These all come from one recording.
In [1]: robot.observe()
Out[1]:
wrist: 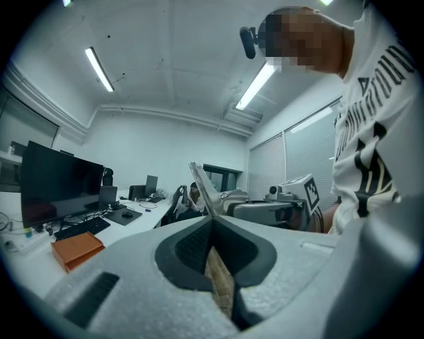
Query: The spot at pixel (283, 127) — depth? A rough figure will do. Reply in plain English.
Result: The spot at pixel (283, 127) sits about 166cm away.
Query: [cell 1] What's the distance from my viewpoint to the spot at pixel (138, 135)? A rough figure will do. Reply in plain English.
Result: Maybe 237cm.
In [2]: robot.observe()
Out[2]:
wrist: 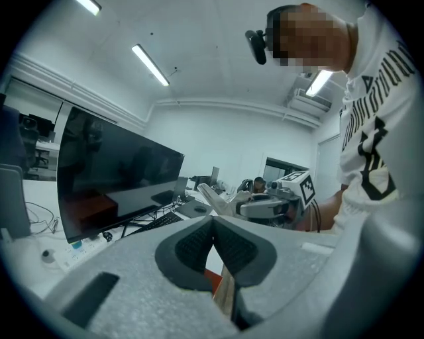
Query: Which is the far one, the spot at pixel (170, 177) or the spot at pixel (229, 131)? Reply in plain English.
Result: It would be the spot at pixel (229, 131).
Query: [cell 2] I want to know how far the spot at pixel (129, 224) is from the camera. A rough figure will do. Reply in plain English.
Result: Depth: 40cm.
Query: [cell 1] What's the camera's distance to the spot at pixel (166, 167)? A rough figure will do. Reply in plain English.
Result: Roughly 245cm from the viewpoint.
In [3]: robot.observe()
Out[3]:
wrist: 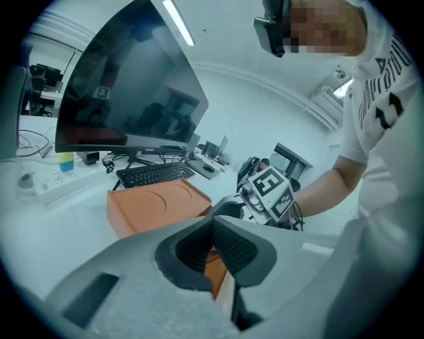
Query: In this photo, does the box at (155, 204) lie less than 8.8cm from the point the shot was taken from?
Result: no
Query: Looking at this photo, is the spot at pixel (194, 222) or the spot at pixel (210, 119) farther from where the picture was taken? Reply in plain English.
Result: The spot at pixel (210, 119) is the farther one.
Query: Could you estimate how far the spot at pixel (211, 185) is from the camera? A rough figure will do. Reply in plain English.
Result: About 66cm.
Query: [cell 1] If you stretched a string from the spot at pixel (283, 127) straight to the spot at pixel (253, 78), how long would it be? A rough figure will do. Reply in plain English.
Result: Just about 132cm.
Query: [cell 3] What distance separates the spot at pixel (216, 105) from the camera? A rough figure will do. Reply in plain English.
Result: Around 238cm.
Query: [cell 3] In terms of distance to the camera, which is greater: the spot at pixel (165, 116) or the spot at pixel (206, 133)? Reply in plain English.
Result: The spot at pixel (206, 133) is farther.
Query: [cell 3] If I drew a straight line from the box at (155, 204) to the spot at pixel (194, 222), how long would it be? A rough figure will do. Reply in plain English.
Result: approx 15cm
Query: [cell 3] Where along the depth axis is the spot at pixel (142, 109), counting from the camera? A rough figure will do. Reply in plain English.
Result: It's 24cm away.
